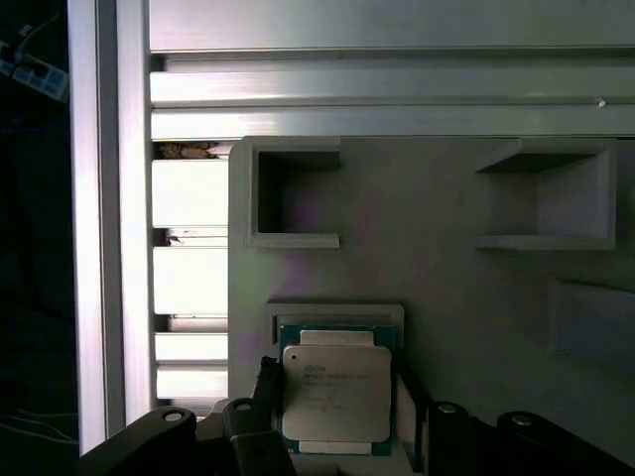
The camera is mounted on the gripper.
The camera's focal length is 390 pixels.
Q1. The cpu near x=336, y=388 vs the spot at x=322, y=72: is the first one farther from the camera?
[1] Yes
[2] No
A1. 2

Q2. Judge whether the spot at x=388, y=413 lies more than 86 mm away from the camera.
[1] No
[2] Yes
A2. 2

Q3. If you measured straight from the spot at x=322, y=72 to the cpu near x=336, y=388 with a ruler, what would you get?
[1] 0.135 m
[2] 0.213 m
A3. 1

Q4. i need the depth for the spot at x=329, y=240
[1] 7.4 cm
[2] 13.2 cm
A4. 2

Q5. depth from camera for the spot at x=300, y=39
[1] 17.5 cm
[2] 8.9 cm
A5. 1

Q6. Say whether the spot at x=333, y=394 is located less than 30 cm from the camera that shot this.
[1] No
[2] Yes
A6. 2

